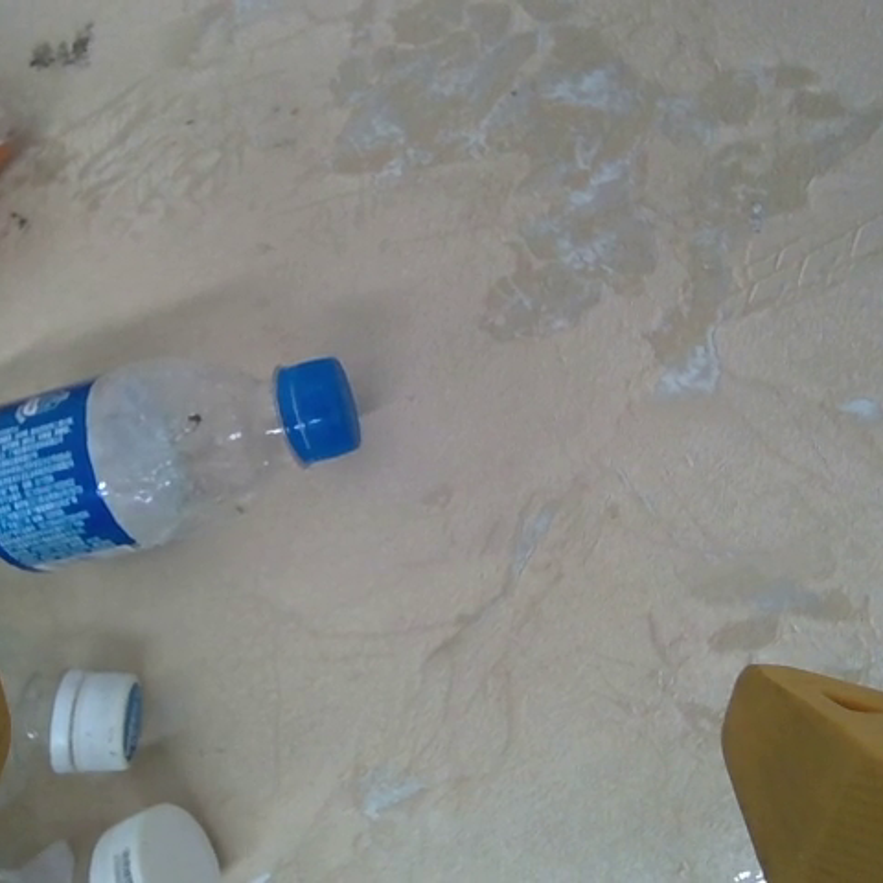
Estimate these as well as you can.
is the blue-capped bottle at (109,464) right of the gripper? Nope
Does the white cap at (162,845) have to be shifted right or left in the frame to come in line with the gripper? right
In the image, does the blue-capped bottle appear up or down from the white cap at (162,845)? up
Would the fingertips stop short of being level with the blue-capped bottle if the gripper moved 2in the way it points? Yep
